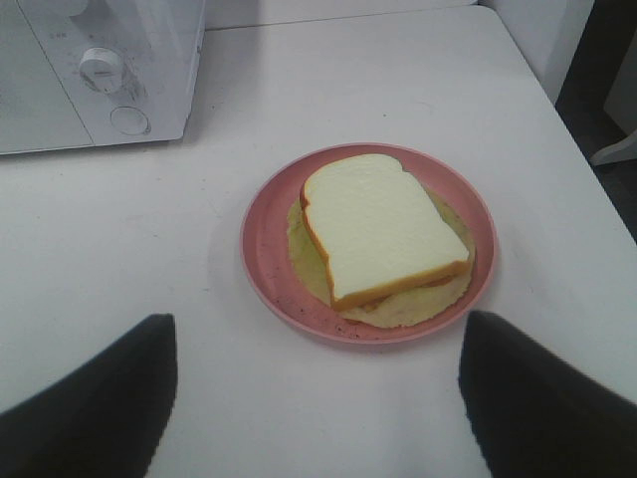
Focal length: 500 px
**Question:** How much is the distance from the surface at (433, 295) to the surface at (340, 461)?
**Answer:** Just about 133 mm.

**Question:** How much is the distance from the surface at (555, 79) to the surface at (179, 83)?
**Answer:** Just about 425 mm.

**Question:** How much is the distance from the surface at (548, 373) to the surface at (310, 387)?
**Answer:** Just about 288 mm.

